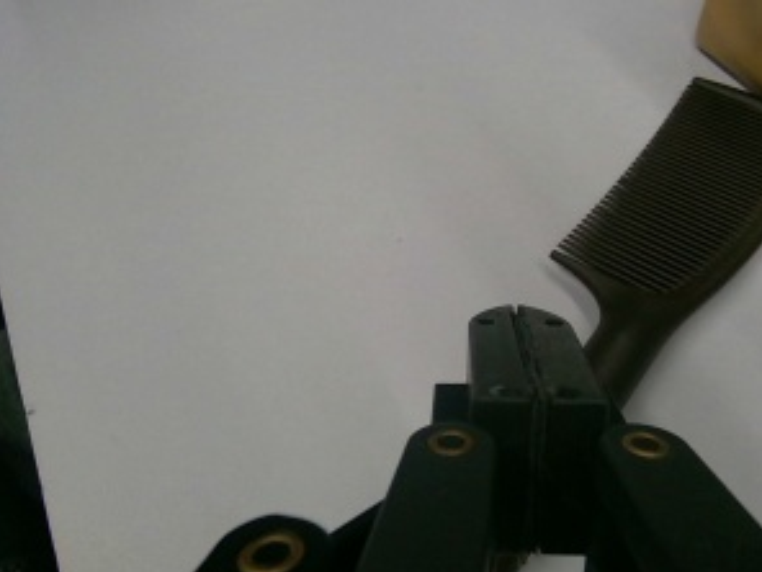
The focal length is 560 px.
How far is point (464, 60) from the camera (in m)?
0.234
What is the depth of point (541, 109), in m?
0.218
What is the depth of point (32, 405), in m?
0.179
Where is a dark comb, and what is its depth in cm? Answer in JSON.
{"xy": [688, 212], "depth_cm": 18.7}
